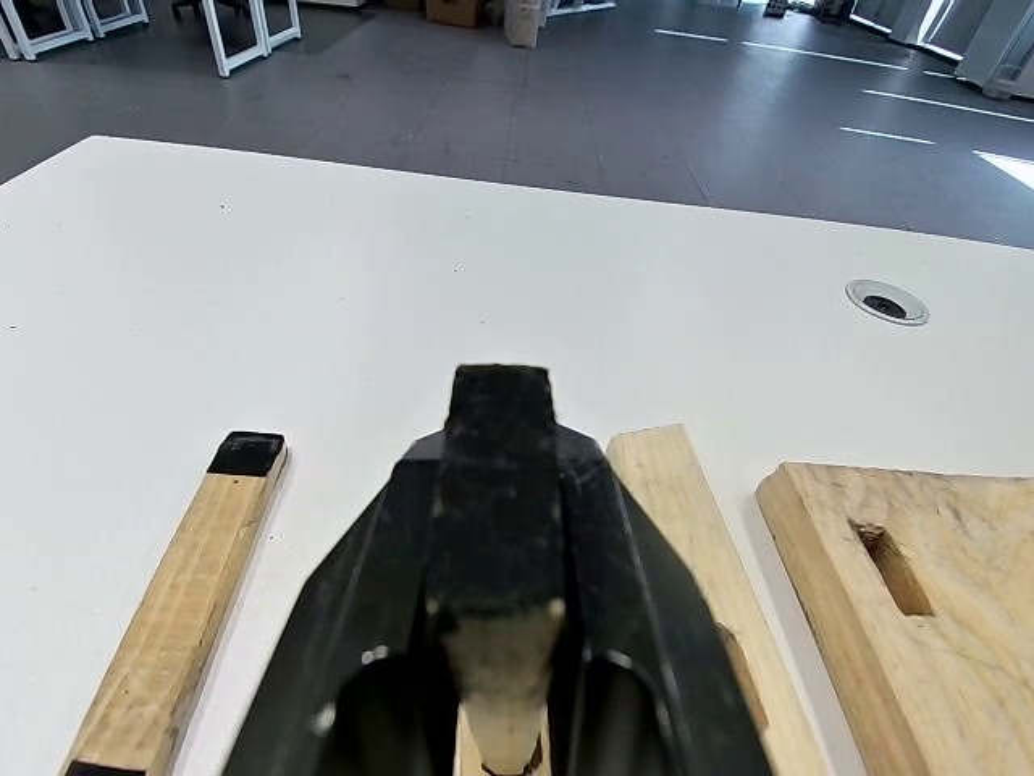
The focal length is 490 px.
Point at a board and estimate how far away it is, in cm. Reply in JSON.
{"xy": [138, 715], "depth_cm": 14.5}
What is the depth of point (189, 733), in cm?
15.2
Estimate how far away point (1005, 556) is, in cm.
19.4
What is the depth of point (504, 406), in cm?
7.2
